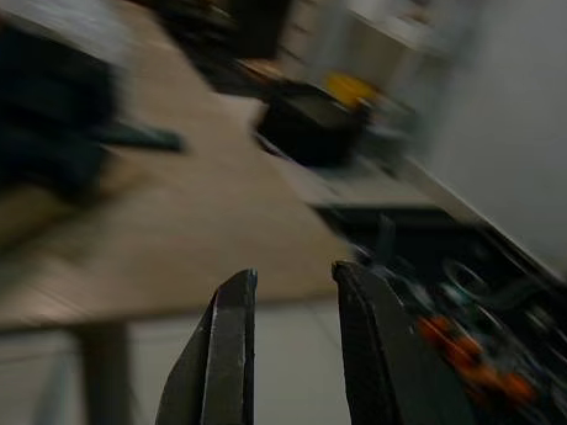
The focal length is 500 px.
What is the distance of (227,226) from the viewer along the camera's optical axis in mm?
311

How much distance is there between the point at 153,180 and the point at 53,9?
0.166m

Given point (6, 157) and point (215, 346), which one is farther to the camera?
point (6, 157)

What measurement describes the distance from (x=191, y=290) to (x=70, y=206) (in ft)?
0.272

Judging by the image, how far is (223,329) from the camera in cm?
8.2

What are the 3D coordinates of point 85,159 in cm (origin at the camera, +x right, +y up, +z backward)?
(-10.5, 2.8, -26.1)

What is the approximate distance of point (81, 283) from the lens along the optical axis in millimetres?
232

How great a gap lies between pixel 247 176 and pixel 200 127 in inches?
3.09

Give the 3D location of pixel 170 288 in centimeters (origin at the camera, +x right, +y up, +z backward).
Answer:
(-5.6, -3.8, -24.9)

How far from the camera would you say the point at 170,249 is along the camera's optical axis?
0.275m

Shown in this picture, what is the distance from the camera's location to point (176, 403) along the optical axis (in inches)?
2.83

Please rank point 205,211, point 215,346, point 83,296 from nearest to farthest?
1. point 215,346
2. point 83,296
3. point 205,211

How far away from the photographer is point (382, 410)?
0.237 feet

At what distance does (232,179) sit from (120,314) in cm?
16.2

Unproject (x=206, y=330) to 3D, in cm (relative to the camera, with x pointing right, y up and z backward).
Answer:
(-1.3, -2.0, -8.4)

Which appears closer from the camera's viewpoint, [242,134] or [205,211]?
[205,211]

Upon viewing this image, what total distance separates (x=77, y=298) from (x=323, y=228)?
17.2cm

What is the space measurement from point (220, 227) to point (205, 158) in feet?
0.296

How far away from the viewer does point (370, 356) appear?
0.262ft

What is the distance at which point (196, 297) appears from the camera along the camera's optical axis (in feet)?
0.820

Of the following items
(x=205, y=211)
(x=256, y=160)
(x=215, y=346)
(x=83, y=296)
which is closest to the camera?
(x=215, y=346)

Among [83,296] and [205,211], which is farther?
[205,211]

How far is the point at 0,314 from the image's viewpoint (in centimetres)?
20.3
